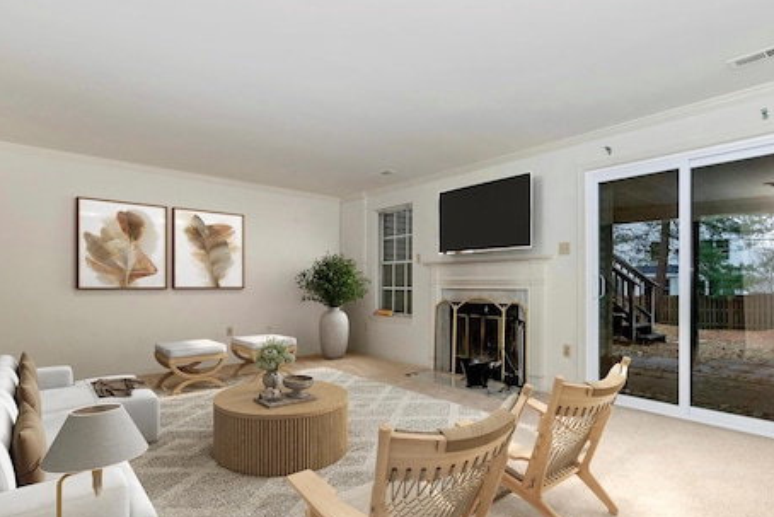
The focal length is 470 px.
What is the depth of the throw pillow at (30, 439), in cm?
175.1
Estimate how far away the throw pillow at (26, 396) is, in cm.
242.6
